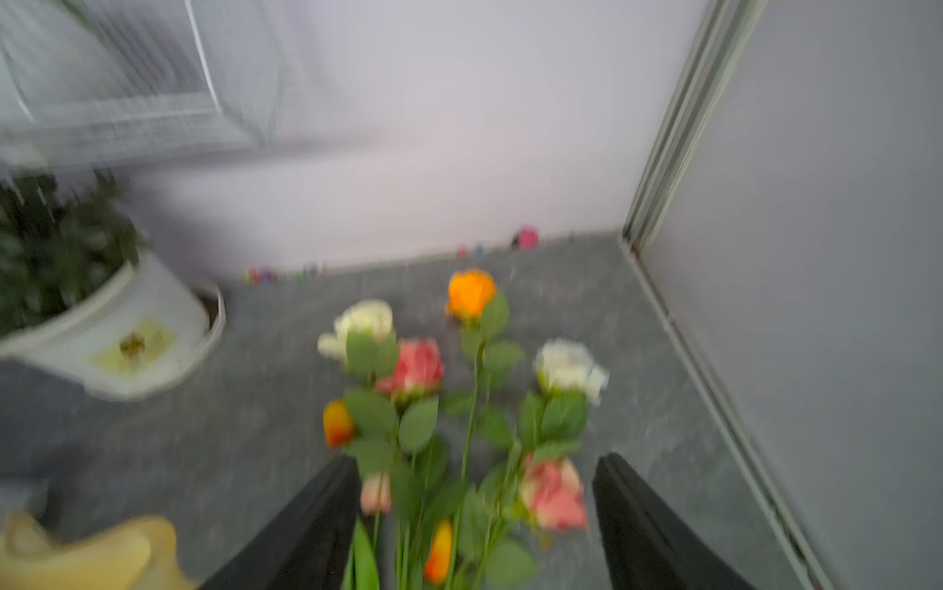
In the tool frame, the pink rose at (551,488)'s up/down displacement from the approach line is 19.3 centimetres down.
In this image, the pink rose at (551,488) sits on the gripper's right.
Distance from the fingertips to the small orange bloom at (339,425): 31.3 centimetres.
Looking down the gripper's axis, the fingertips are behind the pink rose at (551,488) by 12.6 centimetres.
